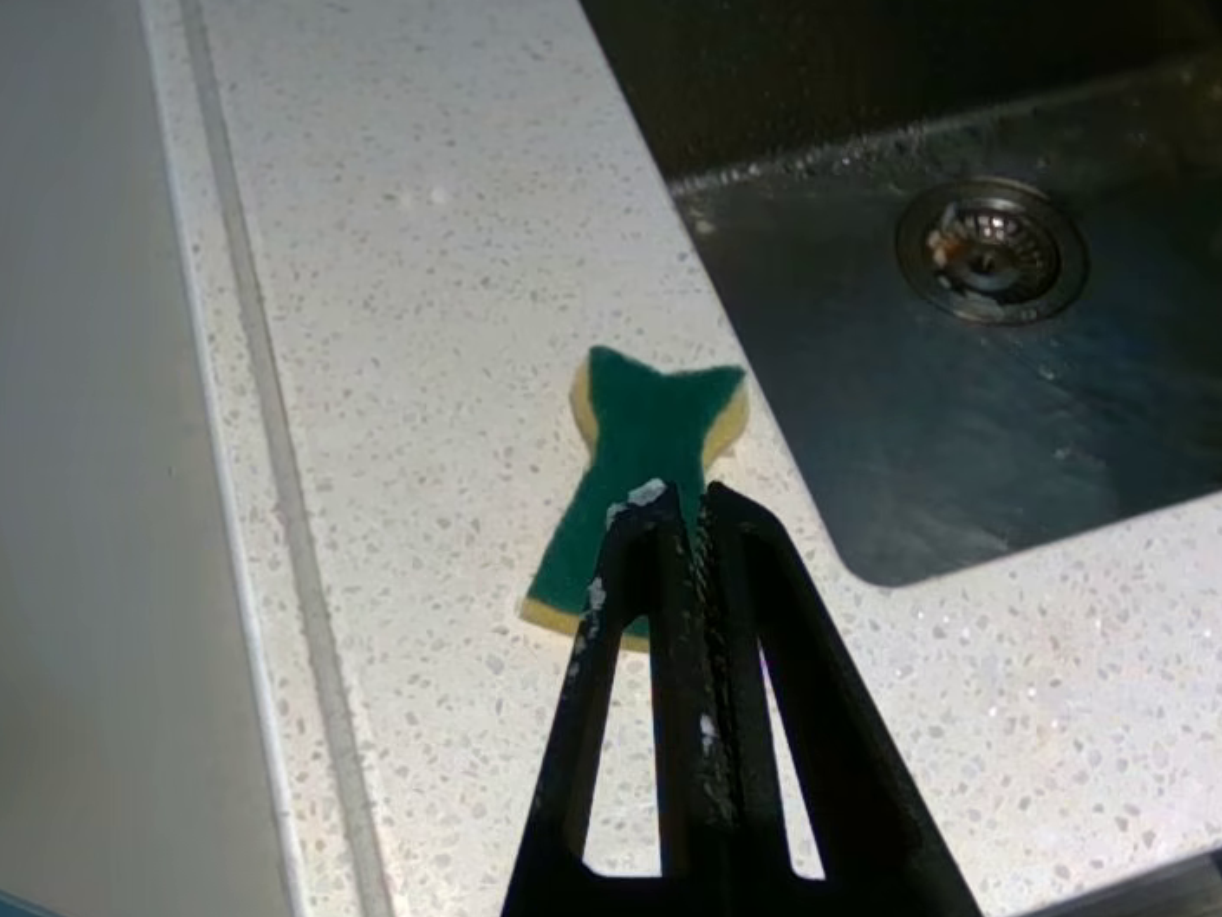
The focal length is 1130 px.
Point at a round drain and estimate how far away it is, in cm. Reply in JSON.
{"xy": [988, 245], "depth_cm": 70.6}
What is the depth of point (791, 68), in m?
0.686
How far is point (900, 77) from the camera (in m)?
0.710
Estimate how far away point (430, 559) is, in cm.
34.6
